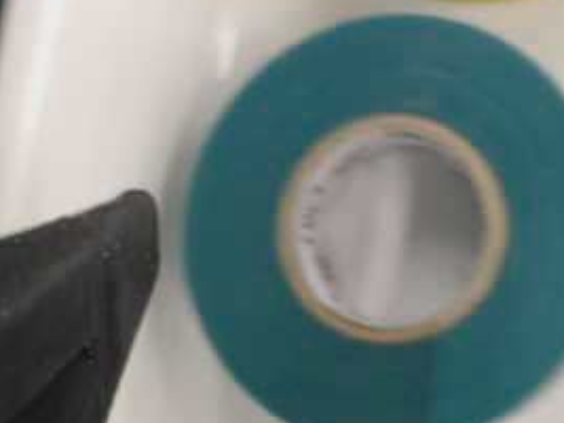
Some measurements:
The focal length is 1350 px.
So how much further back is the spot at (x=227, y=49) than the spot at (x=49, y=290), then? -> 10.6 cm
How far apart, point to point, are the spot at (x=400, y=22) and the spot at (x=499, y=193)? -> 3.2 cm
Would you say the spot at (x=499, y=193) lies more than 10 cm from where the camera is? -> yep
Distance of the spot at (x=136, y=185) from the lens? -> 22.6 cm
